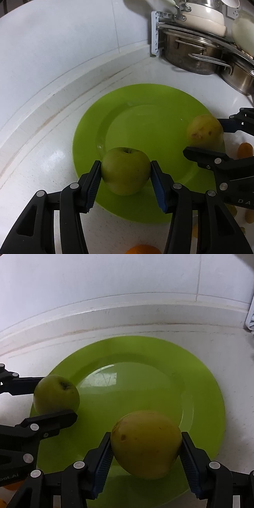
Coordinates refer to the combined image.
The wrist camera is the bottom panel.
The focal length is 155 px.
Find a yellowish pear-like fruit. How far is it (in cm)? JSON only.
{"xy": [145, 444], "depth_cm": 8.3}
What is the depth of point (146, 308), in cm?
25.3
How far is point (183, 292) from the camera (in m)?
0.242
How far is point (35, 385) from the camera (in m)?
0.132
